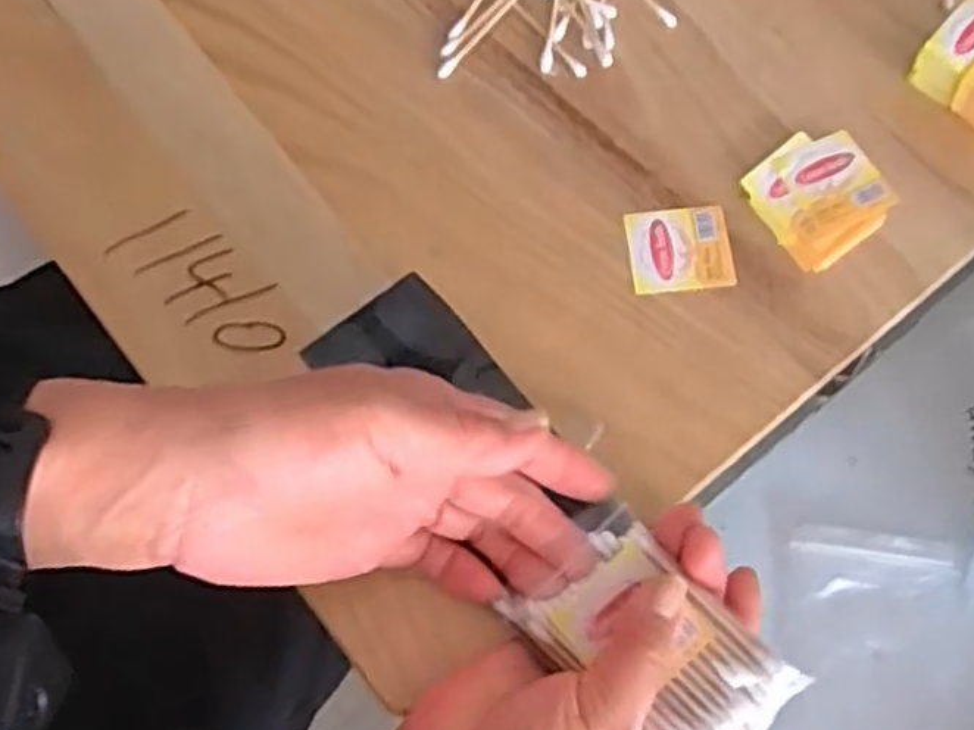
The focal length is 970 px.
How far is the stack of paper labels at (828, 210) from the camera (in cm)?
41.9
